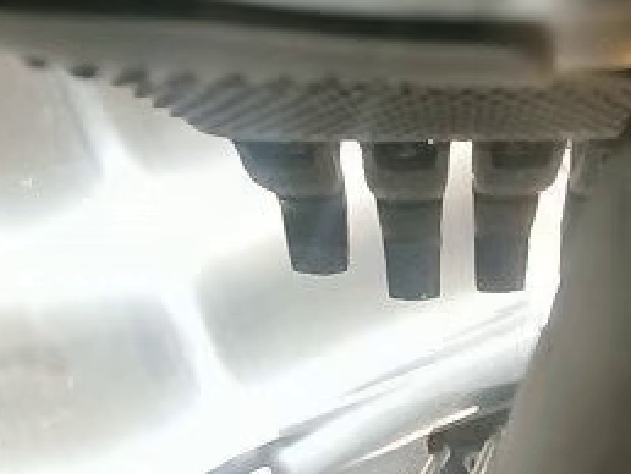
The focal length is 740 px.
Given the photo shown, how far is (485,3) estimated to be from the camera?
55 millimetres

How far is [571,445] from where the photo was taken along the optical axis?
5.1 cm

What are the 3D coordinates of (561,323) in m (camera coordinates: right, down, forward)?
(0.018, 0.006, 0.054)

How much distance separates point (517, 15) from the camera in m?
0.056

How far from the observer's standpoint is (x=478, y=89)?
0.254 feet

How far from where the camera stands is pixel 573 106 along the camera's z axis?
0.263ft

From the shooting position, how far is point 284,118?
9.2cm

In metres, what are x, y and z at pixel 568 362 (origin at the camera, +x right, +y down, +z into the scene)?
(0.018, 0.009, 0.052)

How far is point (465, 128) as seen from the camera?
89 millimetres

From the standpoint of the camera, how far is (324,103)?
8.7cm

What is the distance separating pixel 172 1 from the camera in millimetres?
65
